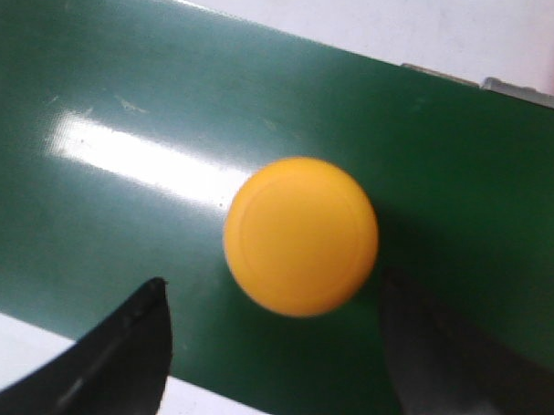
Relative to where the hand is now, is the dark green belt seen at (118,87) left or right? It's left for the dark green belt.
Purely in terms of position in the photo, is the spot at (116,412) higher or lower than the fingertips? In the photo, the spot at (116,412) appears lower than the fingertips.
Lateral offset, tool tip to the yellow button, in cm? About 0.6 centimetres right.
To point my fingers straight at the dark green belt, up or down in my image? In the picture, up.
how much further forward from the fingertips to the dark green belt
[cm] Something like 9.3 centimetres.
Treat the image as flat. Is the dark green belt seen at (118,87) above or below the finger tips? The dark green belt seen at (118,87) appears above the finger tips in the image.
